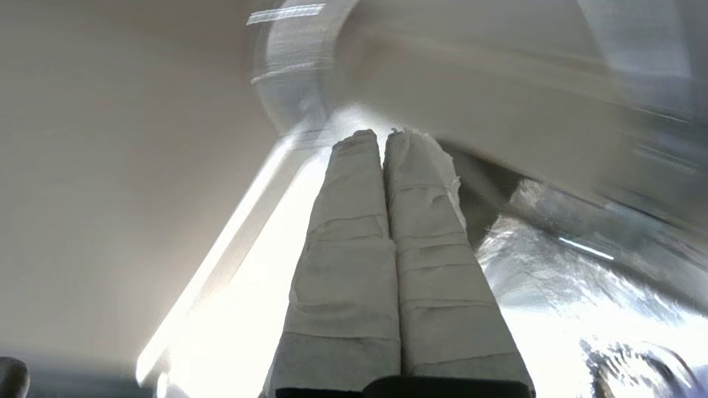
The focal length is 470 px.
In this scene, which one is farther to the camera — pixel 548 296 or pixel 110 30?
pixel 548 296

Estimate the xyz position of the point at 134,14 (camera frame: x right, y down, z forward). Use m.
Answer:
(-0.224, -0.188, 0.463)

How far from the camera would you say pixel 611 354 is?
0.55 meters

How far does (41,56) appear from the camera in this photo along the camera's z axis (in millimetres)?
430

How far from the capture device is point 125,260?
56.1 cm

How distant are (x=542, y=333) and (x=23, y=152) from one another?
0.61 meters

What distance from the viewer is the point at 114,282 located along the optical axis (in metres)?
0.57

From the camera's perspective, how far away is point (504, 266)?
2.145 feet

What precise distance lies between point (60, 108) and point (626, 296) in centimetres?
64.4

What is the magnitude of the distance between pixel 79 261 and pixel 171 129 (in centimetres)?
18.3

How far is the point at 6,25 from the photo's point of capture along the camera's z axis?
40.5 cm

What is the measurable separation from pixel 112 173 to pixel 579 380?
0.57 m

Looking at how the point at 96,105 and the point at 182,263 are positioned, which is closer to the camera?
the point at 96,105

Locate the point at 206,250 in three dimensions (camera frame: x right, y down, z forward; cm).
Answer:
(-19.7, 6.7, 62.3)

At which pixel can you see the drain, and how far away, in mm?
[632, 381], 528 mm

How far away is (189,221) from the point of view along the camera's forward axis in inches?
23.35

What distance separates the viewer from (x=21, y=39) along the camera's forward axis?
415 mm
